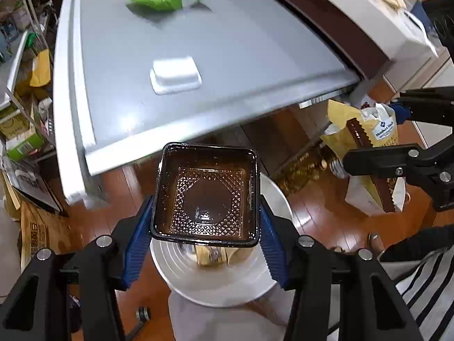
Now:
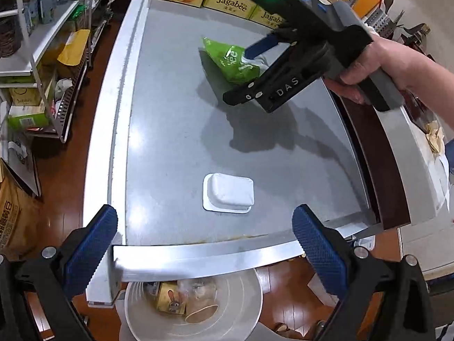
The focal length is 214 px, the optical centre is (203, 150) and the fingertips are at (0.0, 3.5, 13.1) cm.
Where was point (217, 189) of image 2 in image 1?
[159, 70]
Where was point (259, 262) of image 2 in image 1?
[225, 117]
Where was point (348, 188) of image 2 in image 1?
[312, 54]
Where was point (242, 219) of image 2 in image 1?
[197, 92]
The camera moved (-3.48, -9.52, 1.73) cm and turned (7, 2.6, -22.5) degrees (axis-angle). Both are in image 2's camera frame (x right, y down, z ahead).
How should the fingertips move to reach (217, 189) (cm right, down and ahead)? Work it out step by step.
Match in image 1: (159, 70)
Lens distortion: small
Without the rotation = (159, 70) rotated by (-7, -2.6, 22.5) degrees = (179, 86)
Disparity in y = 86 − 189 = -103 px
Pixels from centre = 86 − 150 = -64 px
Depth = (focal length × move down − pixels from centre × move ahead) ÷ disparity = (214 × (-9.52) − (-64) × 1.73) ÷ (-103) = (-2037.28 − (-110.72)) ÷ (-103) = -1926.56 ÷ (-103) = 18.7 cm
Right of the camera = (x − centre x) × depth ÷ focal length = (217 − 203) × 18.7 ÷ 214 = 1.2 cm
Down from the camera = (y − centre y) × depth ÷ focal length = (189 − 150) × 18.7 ÷ 214 = 3.4 cm
From the fingertips = (right, down, depth) − fingertips = (1.2, 3.4, 18.7) − (0.0, 3.5, 13.1) = (1.2, -0.1, 5.6) cm
Is that point where the fingertips would close? no
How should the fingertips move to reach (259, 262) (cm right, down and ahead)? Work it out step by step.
Match in image 1: (225, 117)
Lens distortion: too large to triangulate
Depth by eye ≈ 16.7 cm
Right of the camera ≈ 5.0 cm
Down from the camera ≈ 10.0 cm
From the fingertips = (right, down, depth) − fingertips = (5.0, 10.0, 16.7) − (0.0, 3.5, 13.1) = (5.0, 6.5, 3.6) cm
Is that point where the fingertips would close? no
